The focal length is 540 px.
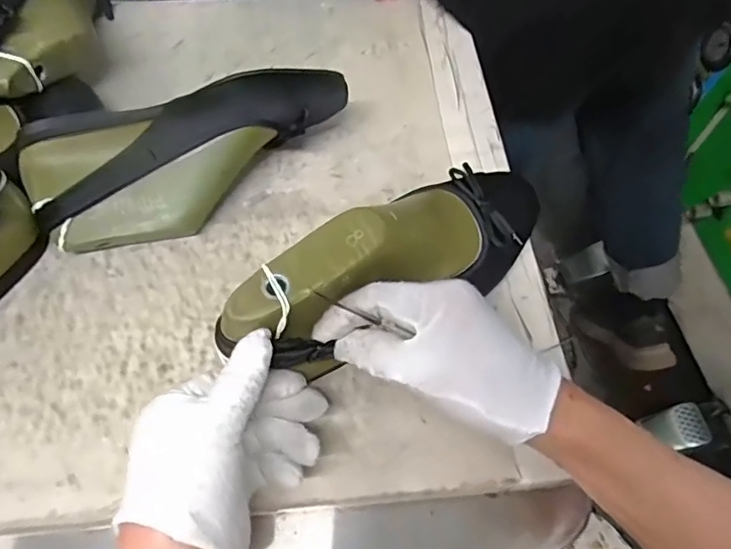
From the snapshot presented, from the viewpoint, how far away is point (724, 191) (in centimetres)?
100.5

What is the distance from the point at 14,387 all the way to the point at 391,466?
0.832ft

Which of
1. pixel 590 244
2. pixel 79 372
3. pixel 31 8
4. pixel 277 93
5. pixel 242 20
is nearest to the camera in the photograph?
pixel 79 372

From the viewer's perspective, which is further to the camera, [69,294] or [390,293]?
[69,294]

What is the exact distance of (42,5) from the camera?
0.456 m

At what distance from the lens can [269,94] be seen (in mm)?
399

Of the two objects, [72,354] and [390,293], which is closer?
[390,293]

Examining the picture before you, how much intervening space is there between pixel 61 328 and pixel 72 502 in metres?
0.120

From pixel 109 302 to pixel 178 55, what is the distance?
0.269 meters

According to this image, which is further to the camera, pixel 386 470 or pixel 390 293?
pixel 386 470

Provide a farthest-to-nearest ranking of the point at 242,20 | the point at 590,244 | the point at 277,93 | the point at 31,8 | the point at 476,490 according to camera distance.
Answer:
1. the point at 590,244
2. the point at 242,20
3. the point at 31,8
4. the point at 277,93
5. the point at 476,490

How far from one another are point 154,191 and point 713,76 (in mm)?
1024

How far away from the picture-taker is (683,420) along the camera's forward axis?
106.9 cm

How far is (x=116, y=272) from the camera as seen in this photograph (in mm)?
404

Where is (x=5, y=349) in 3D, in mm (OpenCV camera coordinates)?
(-248, 52, 369)

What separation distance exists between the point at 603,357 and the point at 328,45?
994 millimetres

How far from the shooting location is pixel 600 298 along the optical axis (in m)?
1.099

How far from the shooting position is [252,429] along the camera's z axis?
31.2cm

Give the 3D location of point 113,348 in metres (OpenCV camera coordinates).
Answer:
(-0.175, 0.051, 0.373)

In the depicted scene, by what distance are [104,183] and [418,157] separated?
24.8 cm

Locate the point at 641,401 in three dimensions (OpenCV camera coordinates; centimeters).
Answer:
(62.0, 28.5, 120.9)

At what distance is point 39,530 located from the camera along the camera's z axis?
0.317 m

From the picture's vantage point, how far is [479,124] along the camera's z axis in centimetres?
48.1
